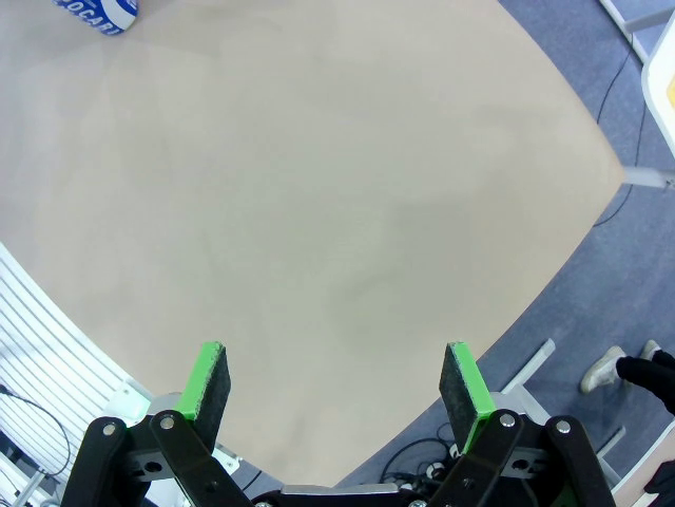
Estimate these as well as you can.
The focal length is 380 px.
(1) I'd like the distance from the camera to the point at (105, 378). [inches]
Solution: 20.8 in.
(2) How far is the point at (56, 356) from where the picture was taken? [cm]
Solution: 52.0 cm, roughly.
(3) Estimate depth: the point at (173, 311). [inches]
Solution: Depth: 15.1 in.
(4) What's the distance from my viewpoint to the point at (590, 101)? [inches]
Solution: The point at (590, 101) sits about 47.6 in away.
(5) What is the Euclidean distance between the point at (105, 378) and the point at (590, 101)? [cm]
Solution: ~174.8 cm
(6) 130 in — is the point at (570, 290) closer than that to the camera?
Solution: Yes.
